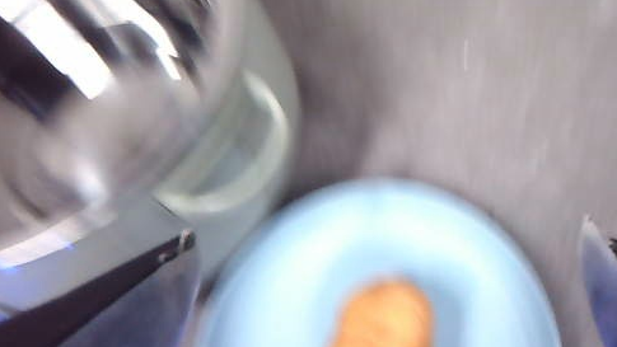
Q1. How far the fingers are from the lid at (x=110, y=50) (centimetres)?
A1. 34.5

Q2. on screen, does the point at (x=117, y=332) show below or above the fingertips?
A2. below

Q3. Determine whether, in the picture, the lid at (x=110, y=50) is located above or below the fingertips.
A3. above

